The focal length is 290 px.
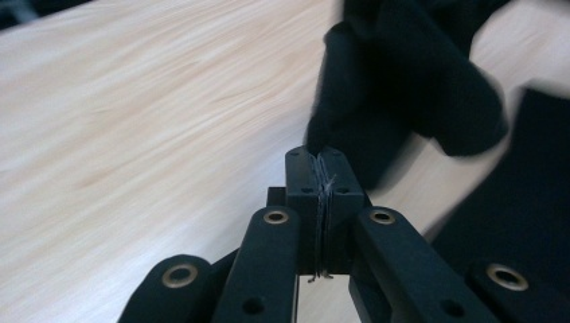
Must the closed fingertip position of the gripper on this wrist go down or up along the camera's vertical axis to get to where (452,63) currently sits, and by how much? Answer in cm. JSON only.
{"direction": "up", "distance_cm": 4.4}

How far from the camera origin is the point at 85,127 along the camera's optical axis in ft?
0.779

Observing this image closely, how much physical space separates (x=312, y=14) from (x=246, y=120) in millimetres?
186

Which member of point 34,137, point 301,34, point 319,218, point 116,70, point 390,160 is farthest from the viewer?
point 301,34

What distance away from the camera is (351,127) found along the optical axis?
0.127 meters

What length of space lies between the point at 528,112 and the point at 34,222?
1.279 feet

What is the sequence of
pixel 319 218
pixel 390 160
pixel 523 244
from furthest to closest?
pixel 523 244 > pixel 390 160 > pixel 319 218

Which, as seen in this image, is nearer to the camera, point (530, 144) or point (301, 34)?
point (530, 144)

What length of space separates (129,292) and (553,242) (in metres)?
0.259

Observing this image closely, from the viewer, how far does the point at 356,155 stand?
0.137 m

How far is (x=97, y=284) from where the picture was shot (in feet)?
0.546

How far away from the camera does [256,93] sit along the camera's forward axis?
0.860 ft

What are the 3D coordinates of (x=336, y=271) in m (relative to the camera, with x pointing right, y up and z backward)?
(0.015, -0.032, -0.085)

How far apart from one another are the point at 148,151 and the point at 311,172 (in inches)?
6.77

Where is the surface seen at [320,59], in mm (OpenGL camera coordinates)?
(35, 102, -292)

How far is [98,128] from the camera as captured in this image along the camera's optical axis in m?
0.236

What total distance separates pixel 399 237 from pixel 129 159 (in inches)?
8.26

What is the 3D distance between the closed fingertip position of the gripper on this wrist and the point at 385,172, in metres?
0.050

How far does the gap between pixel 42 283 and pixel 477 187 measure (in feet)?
0.934

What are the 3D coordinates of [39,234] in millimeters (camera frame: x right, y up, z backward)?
(-156, -46, -184)

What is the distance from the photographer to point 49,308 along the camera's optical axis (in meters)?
0.159

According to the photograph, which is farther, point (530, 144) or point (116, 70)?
point (116, 70)

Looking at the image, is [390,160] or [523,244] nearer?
[390,160]

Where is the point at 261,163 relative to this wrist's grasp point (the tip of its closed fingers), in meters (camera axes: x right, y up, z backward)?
(-0.027, 0.006, -0.104)

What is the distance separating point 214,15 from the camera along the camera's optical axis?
1.124 feet

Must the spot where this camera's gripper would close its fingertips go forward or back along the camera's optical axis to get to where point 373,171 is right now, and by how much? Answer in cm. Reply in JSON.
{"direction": "forward", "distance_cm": 2.8}

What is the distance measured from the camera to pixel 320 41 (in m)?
0.312
